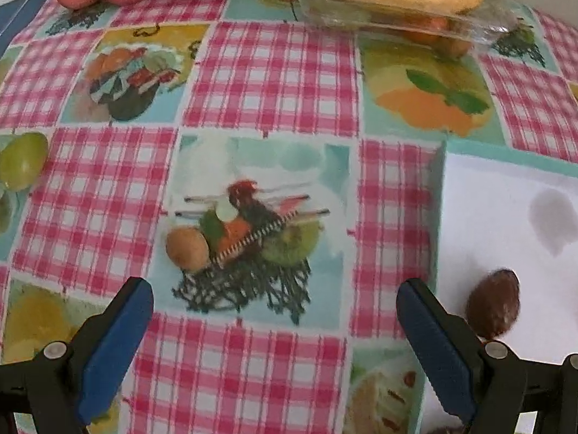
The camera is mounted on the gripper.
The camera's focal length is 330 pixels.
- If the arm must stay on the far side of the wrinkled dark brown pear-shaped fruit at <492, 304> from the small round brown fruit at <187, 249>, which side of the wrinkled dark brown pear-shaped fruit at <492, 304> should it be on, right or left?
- Right.
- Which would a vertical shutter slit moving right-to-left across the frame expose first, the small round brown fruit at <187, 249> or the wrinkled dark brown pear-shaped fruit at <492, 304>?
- The wrinkled dark brown pear-shaped fruit.
